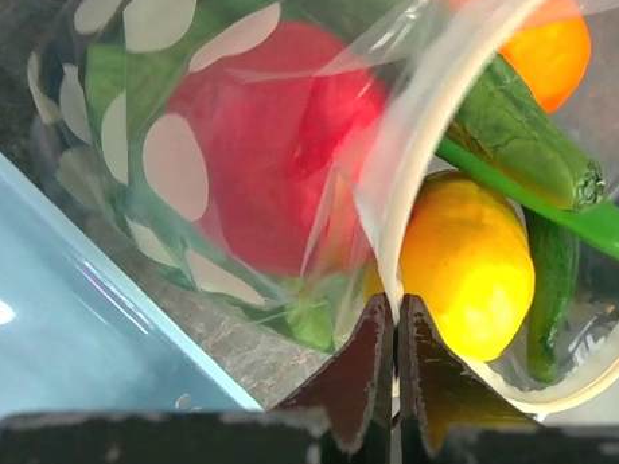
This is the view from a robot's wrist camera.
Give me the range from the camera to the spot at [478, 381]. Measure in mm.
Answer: Around 86 millimeters
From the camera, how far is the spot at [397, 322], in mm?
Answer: Around 120 millimeters
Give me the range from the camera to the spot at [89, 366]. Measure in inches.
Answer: Around 12.1 inches
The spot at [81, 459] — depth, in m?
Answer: Around 0.035 meters
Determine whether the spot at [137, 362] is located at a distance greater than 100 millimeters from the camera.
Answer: Yes
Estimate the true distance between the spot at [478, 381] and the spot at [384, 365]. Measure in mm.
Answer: Around 18 millimeters
